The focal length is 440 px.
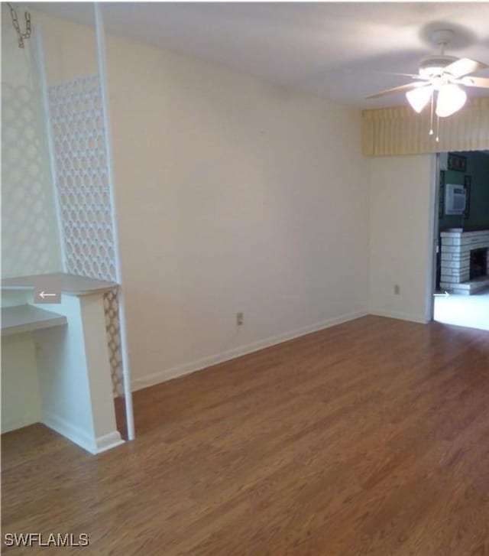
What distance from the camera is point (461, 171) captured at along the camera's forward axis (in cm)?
726

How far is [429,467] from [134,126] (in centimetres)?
278

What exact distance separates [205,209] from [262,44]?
127 centimetres

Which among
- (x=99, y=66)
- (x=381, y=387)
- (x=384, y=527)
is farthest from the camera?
(x=381, y=387)

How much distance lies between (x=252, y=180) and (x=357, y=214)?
1769mm

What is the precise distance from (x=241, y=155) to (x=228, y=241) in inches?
29.5

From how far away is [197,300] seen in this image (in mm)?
3627

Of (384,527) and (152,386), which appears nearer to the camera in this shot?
(384,527)

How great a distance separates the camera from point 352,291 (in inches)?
207

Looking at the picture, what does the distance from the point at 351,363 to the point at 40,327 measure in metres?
2.49

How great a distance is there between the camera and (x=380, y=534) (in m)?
1.80

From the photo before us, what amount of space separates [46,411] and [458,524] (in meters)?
2.37

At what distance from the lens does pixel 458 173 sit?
7246 millimetres

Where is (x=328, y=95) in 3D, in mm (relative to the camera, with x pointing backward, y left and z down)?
(-4406, -844, -1819)

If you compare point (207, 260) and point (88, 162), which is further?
point (207, 260)

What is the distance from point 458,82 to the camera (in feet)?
9.16

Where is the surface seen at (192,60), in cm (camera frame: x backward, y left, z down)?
(-334, 40, -165)

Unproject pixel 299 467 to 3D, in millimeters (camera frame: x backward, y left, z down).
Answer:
(-2279, -287, 980)

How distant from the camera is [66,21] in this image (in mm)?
2713

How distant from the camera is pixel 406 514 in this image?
1.92m

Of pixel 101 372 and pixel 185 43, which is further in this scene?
pixel 185 43

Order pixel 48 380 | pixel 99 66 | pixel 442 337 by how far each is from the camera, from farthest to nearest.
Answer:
pixel 442 337 → pixel 48 380 → pixel 99 66

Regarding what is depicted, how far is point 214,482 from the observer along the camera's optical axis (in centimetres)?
218
